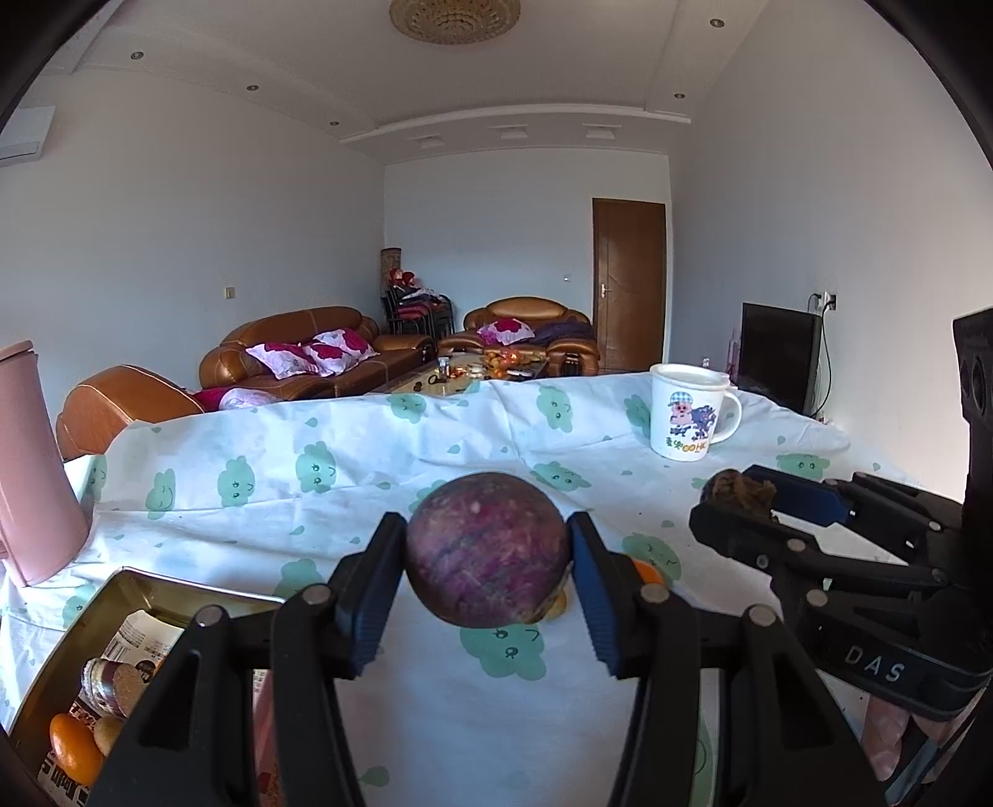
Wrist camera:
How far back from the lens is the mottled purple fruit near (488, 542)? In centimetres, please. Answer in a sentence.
The estimated depth of the mottled purple fruit near (488, 542) from the camera is 9.3 cm.
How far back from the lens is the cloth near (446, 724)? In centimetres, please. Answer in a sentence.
The estimated depth of the cloth near (446, 724) from the camera is 13.5 cm.
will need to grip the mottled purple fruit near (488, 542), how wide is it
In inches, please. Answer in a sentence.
The real-world width of the mottled purple fruit near (488, 542) is close to 1.8 in.
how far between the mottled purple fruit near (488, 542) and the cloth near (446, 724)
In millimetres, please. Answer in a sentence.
A straight line from the mottled purple fruit near (488, 542) to the cloth near (446, 724) would be 118 mm long.
